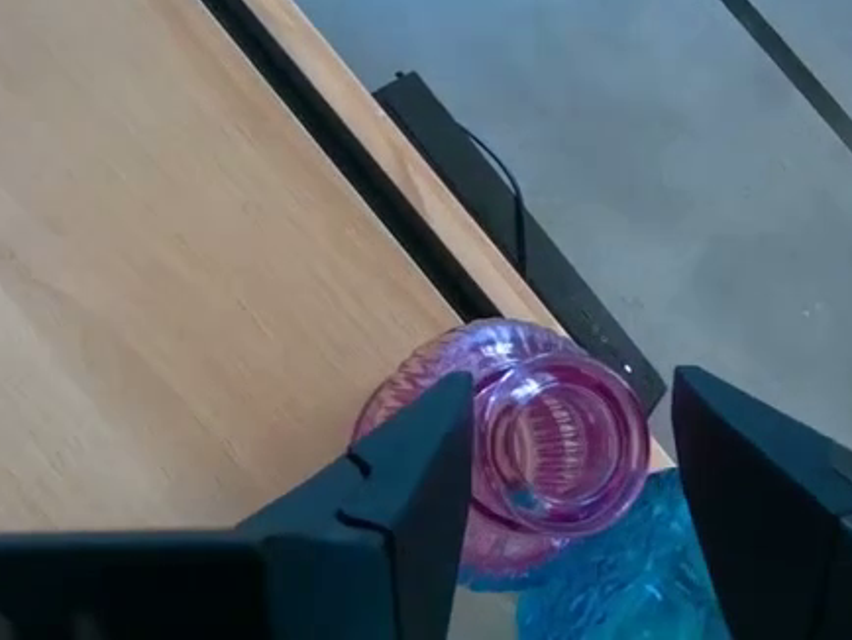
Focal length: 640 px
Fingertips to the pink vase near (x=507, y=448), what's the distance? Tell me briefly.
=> Roughly 1.6 centimeters.
